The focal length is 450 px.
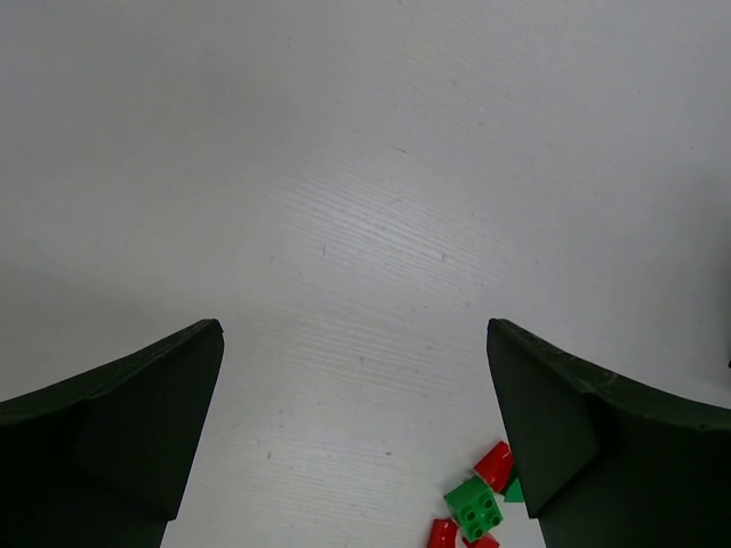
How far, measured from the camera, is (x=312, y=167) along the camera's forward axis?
0.954ft

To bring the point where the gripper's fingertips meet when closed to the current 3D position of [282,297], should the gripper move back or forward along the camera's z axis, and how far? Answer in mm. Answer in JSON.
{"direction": "forward", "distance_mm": 141}

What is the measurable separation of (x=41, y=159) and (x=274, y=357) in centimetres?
17.4

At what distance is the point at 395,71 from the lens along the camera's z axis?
0.997 feet

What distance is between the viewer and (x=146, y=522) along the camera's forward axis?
0.334 feet

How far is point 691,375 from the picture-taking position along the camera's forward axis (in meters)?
0.41

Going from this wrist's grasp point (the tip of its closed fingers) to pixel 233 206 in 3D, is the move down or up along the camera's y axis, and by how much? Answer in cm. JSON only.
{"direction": "up", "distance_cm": 6.2}

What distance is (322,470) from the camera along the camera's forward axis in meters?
0.31

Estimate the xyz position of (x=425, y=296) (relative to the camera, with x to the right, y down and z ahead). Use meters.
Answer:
(0.041, 0.011, 0.322)

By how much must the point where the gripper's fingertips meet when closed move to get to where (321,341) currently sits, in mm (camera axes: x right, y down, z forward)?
(-26, 25, 151)

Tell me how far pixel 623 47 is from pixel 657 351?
261mm

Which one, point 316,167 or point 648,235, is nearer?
point 316,167

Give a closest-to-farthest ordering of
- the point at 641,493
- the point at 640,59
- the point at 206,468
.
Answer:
the point at 641,493 → the point at 206,468 → the point at 640,59

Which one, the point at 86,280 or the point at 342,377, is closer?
the point at 86,280

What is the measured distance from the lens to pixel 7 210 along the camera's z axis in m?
0.24

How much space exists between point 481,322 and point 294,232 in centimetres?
15.5

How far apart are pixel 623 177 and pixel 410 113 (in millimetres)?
195

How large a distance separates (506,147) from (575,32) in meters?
0.11

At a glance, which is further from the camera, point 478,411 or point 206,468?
point 478,411

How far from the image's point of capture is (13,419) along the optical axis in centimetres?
7.0

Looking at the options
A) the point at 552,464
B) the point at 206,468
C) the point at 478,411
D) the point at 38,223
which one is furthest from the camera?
the point at 478,411

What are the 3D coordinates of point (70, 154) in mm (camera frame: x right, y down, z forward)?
(-168, -71, 249)

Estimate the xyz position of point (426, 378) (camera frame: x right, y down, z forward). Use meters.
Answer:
(0.042, 0.072, 0.327)

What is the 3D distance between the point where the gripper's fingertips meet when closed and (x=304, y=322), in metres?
0.15

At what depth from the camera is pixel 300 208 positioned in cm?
29.1

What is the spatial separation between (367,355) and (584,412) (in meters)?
0.23

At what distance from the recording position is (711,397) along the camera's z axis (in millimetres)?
421
